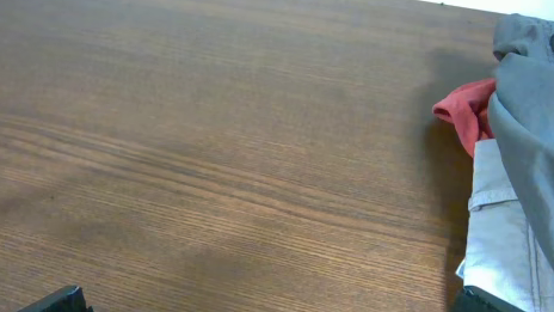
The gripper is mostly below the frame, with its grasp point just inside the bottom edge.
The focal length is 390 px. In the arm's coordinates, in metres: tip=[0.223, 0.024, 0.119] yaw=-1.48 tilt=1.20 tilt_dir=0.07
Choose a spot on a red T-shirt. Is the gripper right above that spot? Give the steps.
Red T-shirt: at (466, 108)
Where the gripper would land: below the image
Offset right in the image ≈ 0.174 m
Offset up in the image ≈ 0.228 m
Image right, in the arm's axes = (cos(yaw), sin(yaw)) = (cos(-1.48), sin(-1.48)) = (0.091, -0.996)
Image up, in the arm's axes = (-sin(yaw), cos(yaw)) = (0.996, 0.091)
Move = offset right × image right + offset up × image up = 0.174 × (0.091, -0.996) + 0.228 × (0.996, 0.091) = (0.243, -0.153) m
Goal = tip + move = (0.223, 0.024) + (0.243, -0.153) = (0.466, -0.129) m
Length of the move = √(0.243² + (-0.153)²) = 0.287 m
Lined up (within 0.02 m)? 0.287 ≥ 0.02, so no
